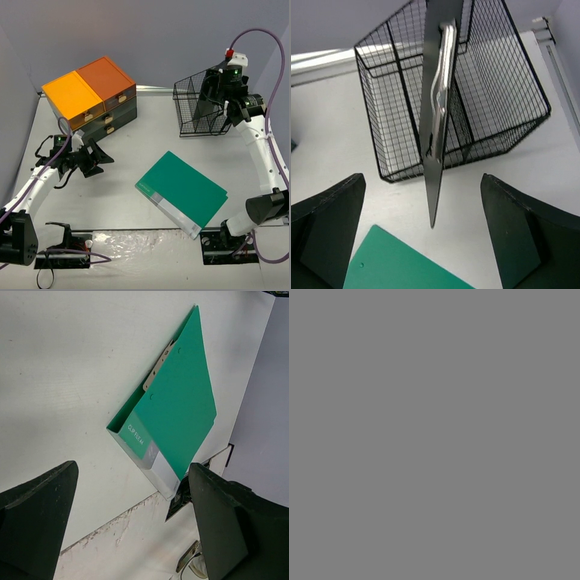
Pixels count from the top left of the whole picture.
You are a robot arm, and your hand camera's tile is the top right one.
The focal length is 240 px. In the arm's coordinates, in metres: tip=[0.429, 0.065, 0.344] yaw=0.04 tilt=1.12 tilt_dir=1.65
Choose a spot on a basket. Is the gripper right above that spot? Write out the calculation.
Basket: at (496, 73)
Going straight down, the gripper lands at: (439, 200)
Error right in the picture ~ 0.132 m
Error up in the picture ~ 0.270 m
Picture right, in the arm's axes = (cos(yaw), sin(yaw)) = (cos(0.04), sin(0.04)) = (0.999, 0.040)
Picture up, in the arm's axes = (-sin(yaw), cos(yaw)) = (-0.040, 0.999)
Move = error right * picture right + error up * picture up = 0.132 * (0.999, 0.040) + 0.270 * (-0.040, 0.999) = (0.121, 0.275) m
Target = tip + move = (0.429, 0.065) + (0.121, 0.275) = (0.550, 0.340) m
Length of the move = sqrt(0.121**2 + 0.275**2) = 0.300 m
Lined up (within 0.02 m)? 0.300 >= 0.02, so no
